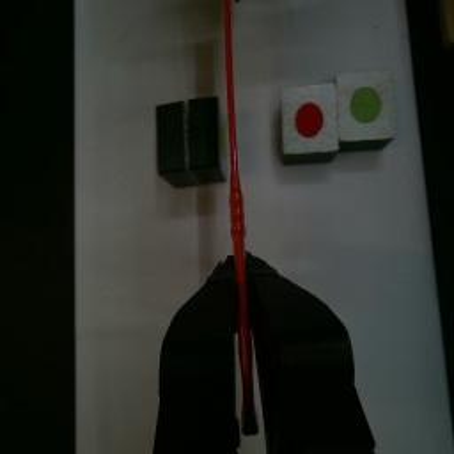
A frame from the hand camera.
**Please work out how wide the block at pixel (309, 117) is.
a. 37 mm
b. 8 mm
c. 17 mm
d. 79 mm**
a. 37 mm

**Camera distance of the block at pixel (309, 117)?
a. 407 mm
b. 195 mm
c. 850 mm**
b. 195 mm

